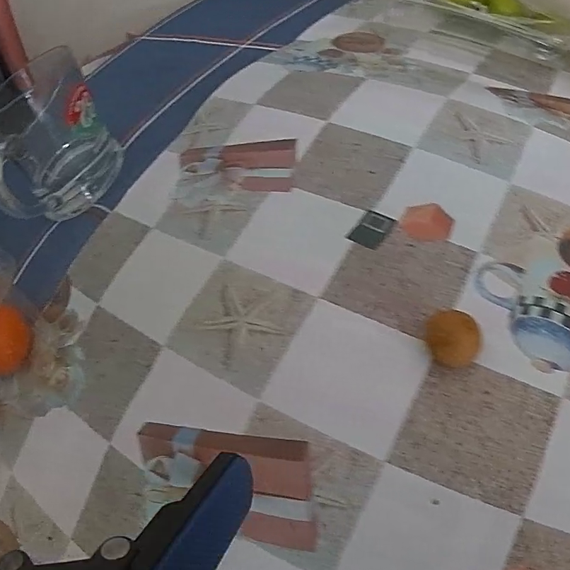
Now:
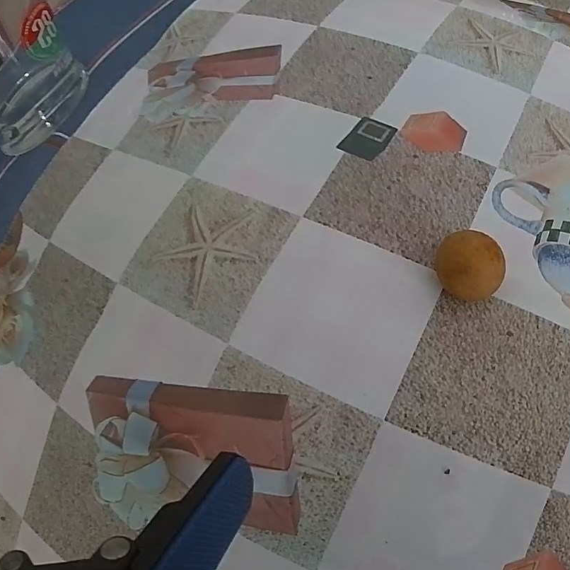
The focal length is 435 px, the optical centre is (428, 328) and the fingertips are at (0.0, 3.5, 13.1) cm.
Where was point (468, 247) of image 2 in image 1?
[450, 323]
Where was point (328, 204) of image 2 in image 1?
[340, 287]
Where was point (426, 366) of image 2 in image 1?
[418, 419]
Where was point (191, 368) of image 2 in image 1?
[228, 419]
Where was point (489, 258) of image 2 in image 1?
[467, 332]
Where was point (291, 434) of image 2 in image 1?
[310, 472]
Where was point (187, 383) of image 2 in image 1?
[225, 430]
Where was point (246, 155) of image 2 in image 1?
[270, 242]
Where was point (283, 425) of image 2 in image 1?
[304, 465]
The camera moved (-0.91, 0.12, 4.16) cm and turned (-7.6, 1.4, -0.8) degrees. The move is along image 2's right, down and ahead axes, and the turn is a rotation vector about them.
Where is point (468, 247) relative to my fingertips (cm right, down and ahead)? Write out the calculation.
In image 1: (450, 323)
Lens distortion: small
With the camera's turn undone = (450, 323) rotated by (7.6, -1.4, 0.8) degrees = (440, 265)
Disparity in x = 440 - 468 = -28 px
Pixels from centre = 440 - 428 = 12 px
Depth = (focal length * move right - pixels from centre * move ahead) / disparity = (435 * (-0.91) - 12 * 4.16) / (-28) = (-395.85 - 49.92) / (-28) = -445.77 / (-28) = 15.9 cm
Right of the camera = (x - centre x) * depth / focal length = (468 - 428) * 15.9 / 435 = 1.5 cm
Down from the camera = (y - centre y) * depth / focal length = (247 - 328) * 15.9 / 435 = -3.0 cm
From the fingertips = (right, down, depth) - fingertips = (1.5, -3.0, 15.9) - (0.0, 3.5, 13.1) = (1.5, -6.5, 2.8) cm
Would the fingertips close on that exact spot? no
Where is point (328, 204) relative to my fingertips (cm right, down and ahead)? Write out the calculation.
In image 1: (340, 287)
Lens distortion: too large to triangulate
Estimated depth ≈ 18.0 cm
Right of the camera ≈ -4.4 cm
Down from the camera ≈ -5.4 cm
From the fingertips = (right, down, depth) - fingertips = (-4.4, -5.4, 18.0) - (0.0, 3.5, 13.1) = (-4.4, -8.9, 4.9) cm
Would the fingertips close on that exact spot? no
